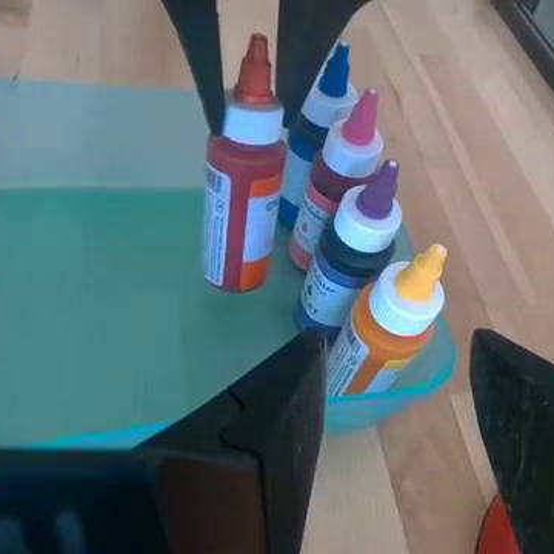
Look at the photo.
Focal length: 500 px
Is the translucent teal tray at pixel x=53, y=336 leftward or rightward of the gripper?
left

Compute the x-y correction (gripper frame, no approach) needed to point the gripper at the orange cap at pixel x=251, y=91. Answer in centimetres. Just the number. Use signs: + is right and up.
[-5.1, 5.4]

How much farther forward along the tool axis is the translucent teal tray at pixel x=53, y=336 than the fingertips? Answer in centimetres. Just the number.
12.1

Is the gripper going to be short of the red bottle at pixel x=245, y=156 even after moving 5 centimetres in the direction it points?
Yes

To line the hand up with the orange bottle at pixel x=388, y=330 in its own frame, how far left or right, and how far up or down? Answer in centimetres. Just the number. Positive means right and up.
[0.4, -3.5]

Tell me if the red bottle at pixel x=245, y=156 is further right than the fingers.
No

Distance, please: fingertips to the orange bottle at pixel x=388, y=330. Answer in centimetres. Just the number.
9.1

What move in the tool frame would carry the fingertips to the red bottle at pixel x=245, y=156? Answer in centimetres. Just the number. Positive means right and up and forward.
[-5.5, 2.9, 11.9]

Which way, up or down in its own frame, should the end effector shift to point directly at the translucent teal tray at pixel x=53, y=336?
down

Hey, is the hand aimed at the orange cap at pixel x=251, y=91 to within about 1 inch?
No

